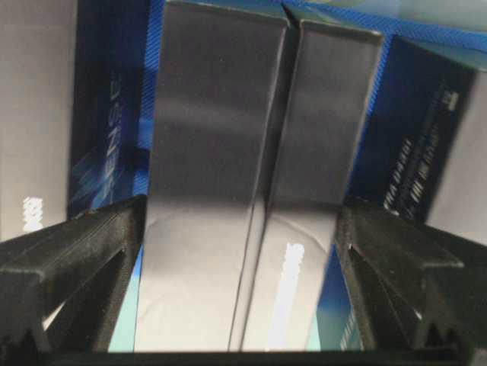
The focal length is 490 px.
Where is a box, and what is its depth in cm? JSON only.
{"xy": [227, 51], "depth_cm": 11.7}
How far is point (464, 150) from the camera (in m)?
0.13
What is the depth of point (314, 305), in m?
0.14
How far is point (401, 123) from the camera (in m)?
0.17
